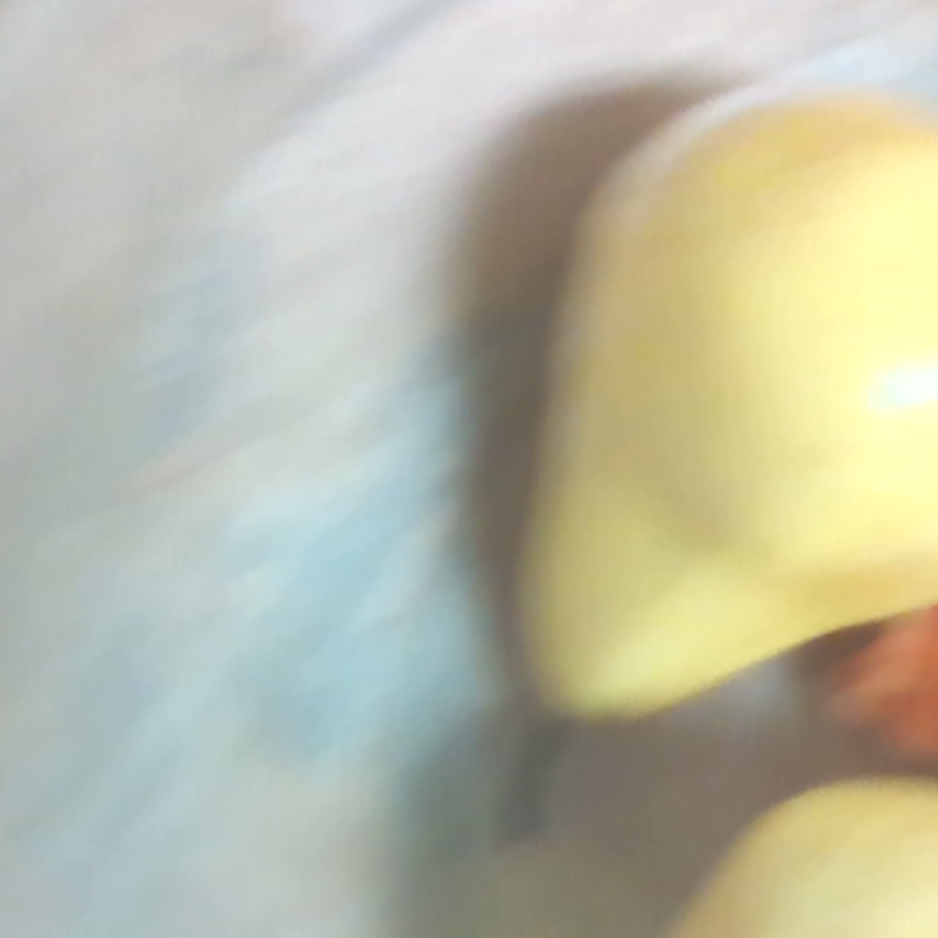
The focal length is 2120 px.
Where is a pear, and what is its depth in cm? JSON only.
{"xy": [813, 397], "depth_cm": 24.8}
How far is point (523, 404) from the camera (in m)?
0.291
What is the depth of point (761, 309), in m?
0.248
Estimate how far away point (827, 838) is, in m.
0.253
